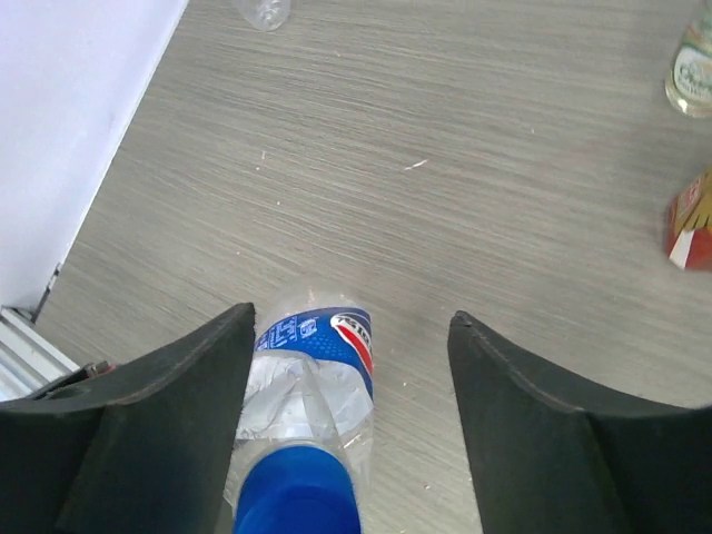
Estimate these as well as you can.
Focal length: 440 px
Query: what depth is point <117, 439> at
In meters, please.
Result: 0.066
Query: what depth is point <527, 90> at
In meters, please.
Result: 0.413
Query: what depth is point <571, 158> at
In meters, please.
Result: 0.386
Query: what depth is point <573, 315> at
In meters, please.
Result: 0.360
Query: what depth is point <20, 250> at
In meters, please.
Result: 0.609
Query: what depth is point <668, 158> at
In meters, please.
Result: 0.358
